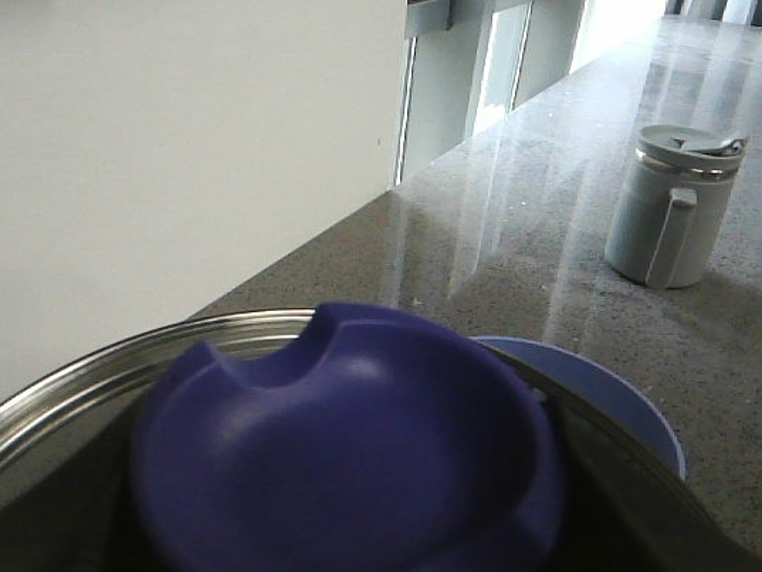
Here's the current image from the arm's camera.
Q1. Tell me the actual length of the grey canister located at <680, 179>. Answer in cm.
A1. Roughly 14.3 centimetres.

